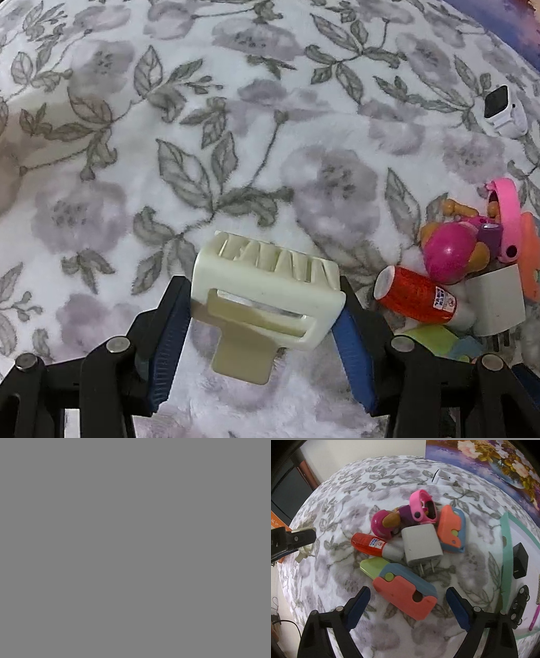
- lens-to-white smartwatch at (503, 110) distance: 219 millimeters
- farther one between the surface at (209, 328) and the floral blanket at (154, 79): The floral blanket at (154, 79)
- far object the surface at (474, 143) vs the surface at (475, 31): The surface at (475, 31)
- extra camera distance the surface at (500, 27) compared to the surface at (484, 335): 123 millimeters
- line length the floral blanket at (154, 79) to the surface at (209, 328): 180 millimeters
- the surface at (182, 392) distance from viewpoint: 155 millimeters
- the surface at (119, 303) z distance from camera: 165 millimeters
